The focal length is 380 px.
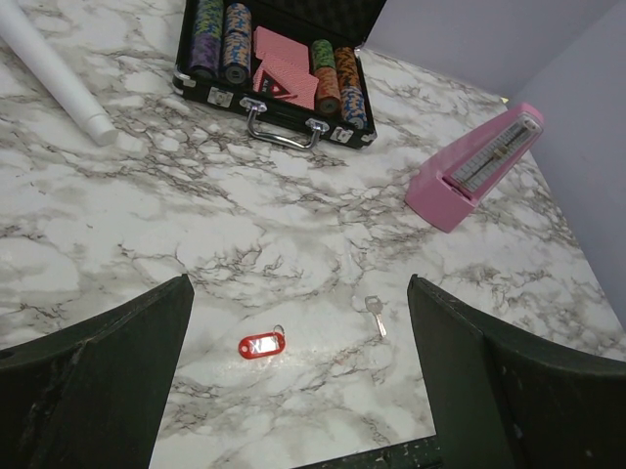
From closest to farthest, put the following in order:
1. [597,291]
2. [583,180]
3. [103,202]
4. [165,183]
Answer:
1. [103,202]
2. [165,183]
3. [597,291]
4. [583,180]

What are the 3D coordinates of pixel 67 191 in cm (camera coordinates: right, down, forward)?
(-24.5, -4.8, 37.6)

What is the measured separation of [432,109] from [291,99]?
0.37 metres

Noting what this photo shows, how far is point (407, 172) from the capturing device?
0.64 meters

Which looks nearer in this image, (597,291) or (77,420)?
(77,420)

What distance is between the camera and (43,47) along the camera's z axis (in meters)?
0.40

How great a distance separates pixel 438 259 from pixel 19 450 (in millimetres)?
561

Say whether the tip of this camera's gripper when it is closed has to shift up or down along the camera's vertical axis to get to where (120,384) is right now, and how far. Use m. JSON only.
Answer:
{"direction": "down", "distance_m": 0.018}

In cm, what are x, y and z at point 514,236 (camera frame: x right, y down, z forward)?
(36.6, -0.4, 69.9)

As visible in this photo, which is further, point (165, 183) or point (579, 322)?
point (579, 322)

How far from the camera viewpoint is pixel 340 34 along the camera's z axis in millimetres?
663

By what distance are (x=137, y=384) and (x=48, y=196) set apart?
1.123 ft

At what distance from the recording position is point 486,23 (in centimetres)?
79.4

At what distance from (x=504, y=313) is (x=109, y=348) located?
607mm

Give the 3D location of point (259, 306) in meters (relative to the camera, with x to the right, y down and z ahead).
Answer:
(-0.060, 0.072, 0.410)

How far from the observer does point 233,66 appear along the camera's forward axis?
51.3cm

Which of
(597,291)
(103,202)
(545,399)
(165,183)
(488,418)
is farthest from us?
(597,291)

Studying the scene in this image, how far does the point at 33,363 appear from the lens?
0.07m

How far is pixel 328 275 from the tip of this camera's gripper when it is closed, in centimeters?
32.2

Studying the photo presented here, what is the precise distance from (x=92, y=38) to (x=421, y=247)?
52.2 cm

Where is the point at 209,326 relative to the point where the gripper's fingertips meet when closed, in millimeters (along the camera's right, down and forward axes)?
(-98, 67, 227)

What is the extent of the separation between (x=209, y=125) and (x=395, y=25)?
0.48 metres

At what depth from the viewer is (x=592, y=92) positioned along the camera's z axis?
83.8cm

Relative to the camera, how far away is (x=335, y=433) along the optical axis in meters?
0.38

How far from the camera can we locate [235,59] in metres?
0.51

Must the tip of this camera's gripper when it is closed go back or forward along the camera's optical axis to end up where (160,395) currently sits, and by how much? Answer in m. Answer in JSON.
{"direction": "back", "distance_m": 0.028}

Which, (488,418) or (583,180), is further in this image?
(583,180)
